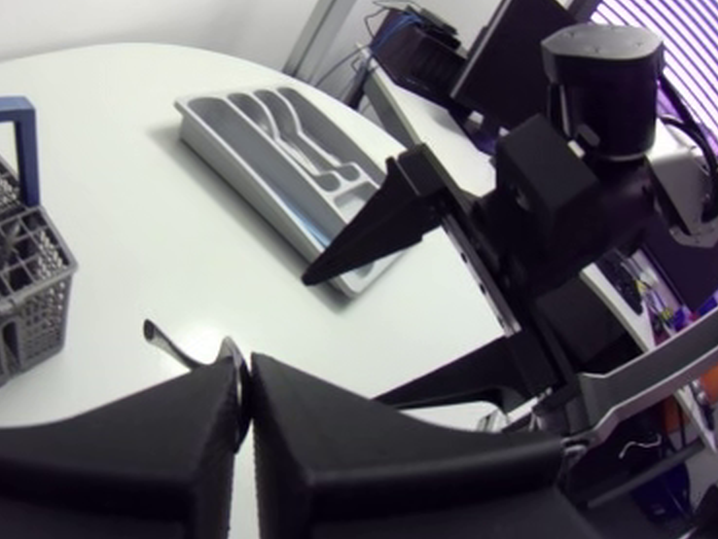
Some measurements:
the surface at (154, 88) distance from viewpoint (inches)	24.8
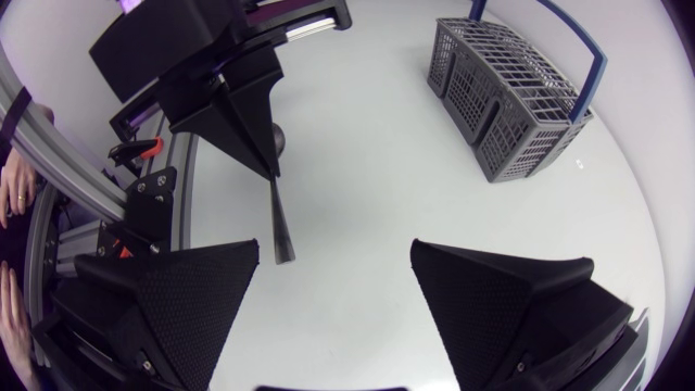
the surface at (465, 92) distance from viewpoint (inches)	10.9
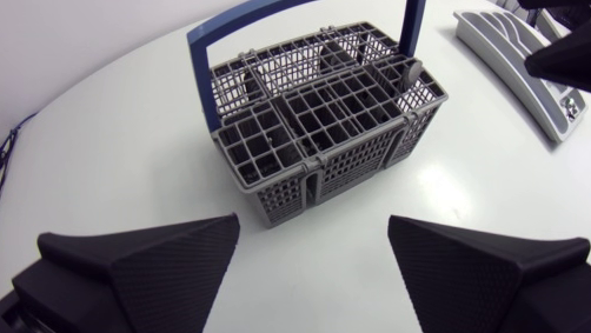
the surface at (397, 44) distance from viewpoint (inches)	10.2
